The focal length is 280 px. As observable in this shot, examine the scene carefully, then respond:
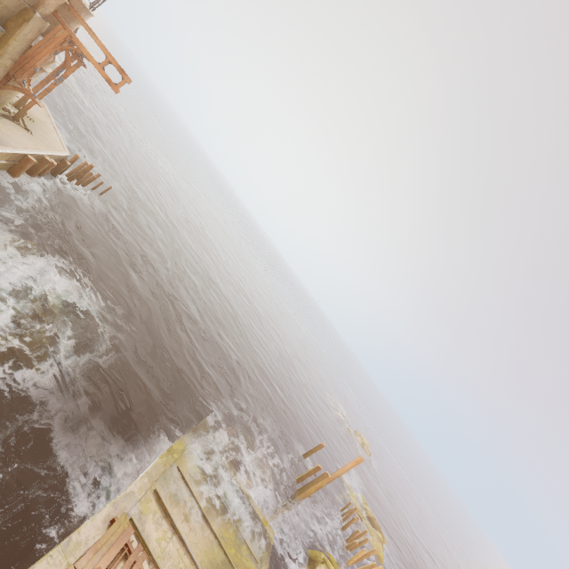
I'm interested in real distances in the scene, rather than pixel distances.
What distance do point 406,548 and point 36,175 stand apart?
56.5 metres

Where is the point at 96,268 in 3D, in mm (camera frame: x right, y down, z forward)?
(-11907, -1042, 18016)

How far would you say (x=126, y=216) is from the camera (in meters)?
27.5

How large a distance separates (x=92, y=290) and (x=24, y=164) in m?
7.24

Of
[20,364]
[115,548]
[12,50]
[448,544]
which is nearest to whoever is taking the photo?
[115,548]

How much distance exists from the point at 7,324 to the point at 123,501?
740cm

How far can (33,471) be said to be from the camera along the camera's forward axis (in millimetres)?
8430

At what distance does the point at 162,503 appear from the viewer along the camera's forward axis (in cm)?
1046

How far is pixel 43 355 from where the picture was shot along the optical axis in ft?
35.8

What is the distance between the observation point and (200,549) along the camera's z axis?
10688 mm

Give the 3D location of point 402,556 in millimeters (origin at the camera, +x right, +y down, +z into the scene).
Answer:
(14195, 32835, 34281)

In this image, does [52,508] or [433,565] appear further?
[433,565]

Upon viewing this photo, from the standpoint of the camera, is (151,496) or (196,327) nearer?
(151,496)

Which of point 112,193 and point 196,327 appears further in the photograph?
point 112,193

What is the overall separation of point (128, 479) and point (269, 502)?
1129 cm

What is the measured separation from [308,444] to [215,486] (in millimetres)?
19717

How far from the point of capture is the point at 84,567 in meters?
6.96

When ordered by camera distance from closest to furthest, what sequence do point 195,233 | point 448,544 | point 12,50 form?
1. point 12,50
2. point 195,233
3. point 448,544

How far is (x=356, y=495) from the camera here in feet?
102

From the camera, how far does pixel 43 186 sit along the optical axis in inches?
734

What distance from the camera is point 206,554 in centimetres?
1080

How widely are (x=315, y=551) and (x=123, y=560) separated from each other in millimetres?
13415

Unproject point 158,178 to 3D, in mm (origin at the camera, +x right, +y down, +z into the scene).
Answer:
(-22690, -19162, 51312)
